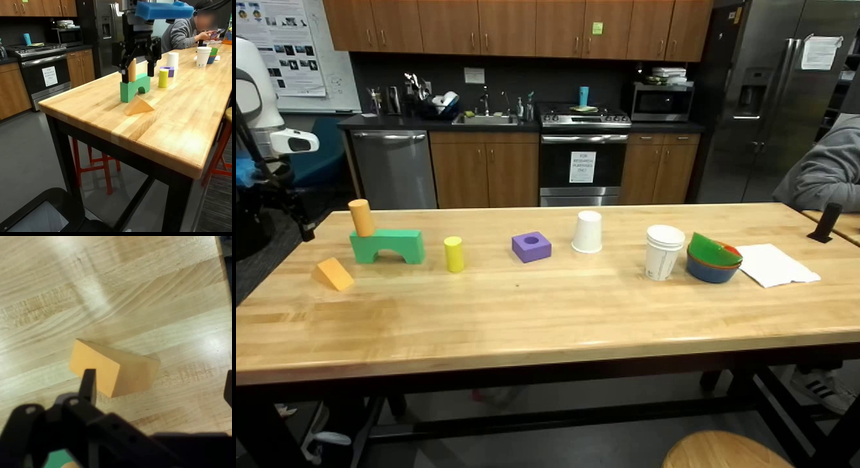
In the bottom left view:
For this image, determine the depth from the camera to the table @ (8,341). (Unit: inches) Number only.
11

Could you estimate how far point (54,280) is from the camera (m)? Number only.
0.25

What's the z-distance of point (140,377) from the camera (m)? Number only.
0.26

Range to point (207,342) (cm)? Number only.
27

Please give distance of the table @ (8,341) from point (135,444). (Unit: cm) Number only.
24

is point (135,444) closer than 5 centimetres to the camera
no

